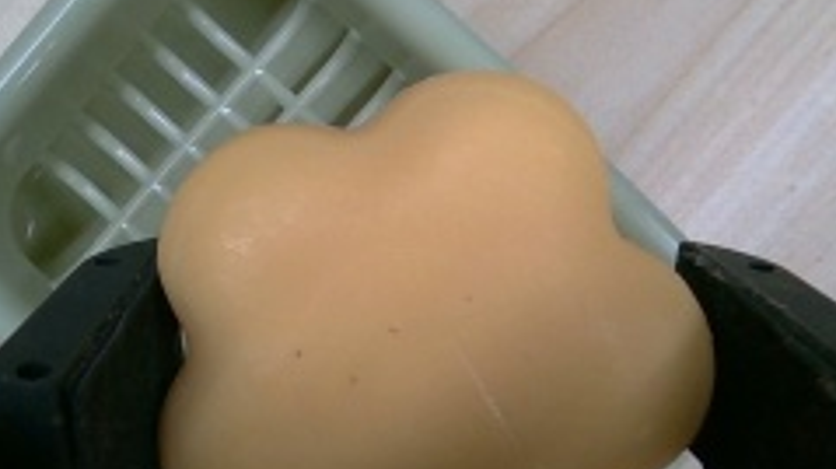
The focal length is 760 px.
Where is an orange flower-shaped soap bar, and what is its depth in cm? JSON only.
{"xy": [449, 372], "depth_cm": 7.9}
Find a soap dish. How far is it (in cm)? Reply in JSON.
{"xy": [236, 19], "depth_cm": 13.3}
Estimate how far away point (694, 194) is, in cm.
15.0
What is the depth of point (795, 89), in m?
0.148
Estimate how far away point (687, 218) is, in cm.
15.0
